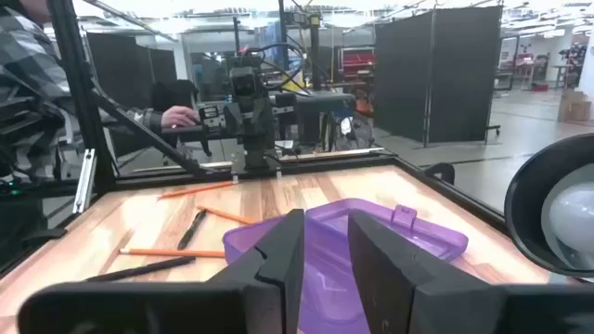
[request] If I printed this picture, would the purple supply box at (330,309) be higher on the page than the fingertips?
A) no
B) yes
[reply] A
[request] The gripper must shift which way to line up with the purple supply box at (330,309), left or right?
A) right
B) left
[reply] A
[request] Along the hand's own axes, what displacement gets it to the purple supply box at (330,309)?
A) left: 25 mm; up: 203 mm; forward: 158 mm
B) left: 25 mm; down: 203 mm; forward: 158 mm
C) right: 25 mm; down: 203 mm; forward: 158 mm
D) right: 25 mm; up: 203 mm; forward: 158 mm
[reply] C
